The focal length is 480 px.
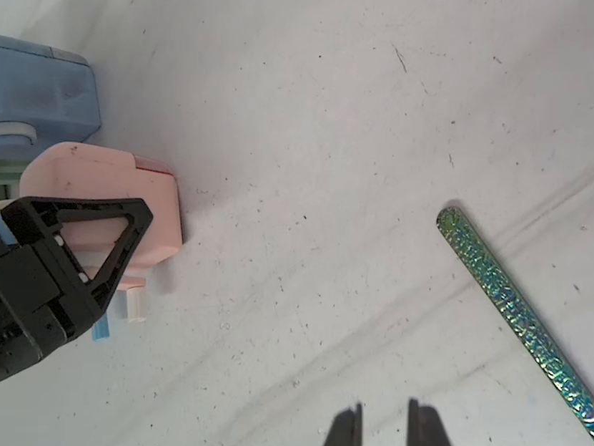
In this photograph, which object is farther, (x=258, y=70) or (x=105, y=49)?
(x=105, y=49)

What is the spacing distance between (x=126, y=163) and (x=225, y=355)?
0.130 metres

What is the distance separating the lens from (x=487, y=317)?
0.222 meters

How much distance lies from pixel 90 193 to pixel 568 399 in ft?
0.897

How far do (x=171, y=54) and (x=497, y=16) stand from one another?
244mm

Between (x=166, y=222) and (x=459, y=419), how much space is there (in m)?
0.217

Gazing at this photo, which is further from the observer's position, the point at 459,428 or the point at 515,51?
the point at 459,428

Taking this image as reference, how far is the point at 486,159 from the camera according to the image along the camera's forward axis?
0.719ft

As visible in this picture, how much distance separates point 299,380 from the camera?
0.296 meters

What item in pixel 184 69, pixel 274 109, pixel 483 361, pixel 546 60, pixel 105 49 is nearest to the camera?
pixel 546 60

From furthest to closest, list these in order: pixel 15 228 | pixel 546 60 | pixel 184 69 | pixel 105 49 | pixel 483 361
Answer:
pixel 105 49, pixel 184 69, pixel 15 228, pixel 483 361, pixel 546 60

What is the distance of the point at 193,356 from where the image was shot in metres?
0.354

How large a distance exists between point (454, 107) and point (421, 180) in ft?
0.127

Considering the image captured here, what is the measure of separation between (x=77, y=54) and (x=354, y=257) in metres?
0.294

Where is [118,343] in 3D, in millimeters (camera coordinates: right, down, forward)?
(-129, 81, 406)

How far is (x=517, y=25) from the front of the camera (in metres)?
0.207

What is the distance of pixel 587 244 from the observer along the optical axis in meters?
0.192

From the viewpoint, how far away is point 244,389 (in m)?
0.324

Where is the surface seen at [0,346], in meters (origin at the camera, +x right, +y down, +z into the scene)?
(-0.132, 0.050, 0.258)

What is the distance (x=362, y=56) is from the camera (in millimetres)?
262

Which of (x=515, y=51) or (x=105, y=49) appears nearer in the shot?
(x=515, y=51)

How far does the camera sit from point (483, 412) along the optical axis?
225mm

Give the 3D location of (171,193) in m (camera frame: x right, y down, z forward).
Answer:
(-0.083, -0.021, 0.352)
